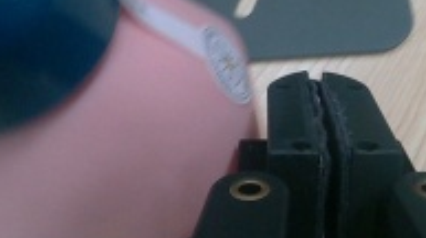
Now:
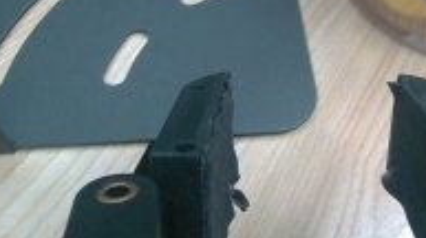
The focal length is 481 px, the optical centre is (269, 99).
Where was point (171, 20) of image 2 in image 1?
out of view
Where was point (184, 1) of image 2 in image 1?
out of view
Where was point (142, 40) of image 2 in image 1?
out of view
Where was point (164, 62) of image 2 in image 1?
out of view
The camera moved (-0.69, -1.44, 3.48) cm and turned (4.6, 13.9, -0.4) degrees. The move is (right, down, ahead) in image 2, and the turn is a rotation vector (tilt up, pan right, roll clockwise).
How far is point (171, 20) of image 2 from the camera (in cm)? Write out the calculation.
Same point in image 1: out of view, so can't triangulate
Depth ≈ 18.4 cm
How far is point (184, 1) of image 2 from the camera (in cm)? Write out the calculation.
Same point in image 1: out of view, so can't triangulate
Depth ≈ 19.0 cm
